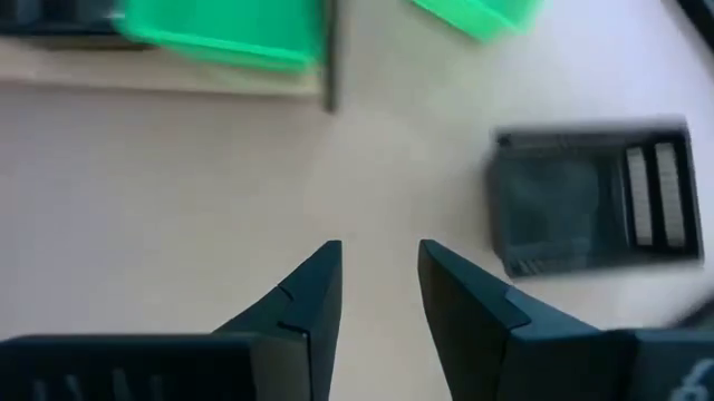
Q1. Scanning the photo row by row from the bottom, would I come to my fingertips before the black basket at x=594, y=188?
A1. yes

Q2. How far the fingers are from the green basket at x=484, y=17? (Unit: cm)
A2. 26.7 centimetres

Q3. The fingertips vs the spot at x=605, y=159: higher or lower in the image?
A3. lower

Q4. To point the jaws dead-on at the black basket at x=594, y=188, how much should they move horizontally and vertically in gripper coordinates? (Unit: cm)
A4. right 20.7 centimetres, then down 5.1 centimetres

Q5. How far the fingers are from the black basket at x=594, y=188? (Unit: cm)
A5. 30.2 centimetres

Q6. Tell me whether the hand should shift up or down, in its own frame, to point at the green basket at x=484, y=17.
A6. up

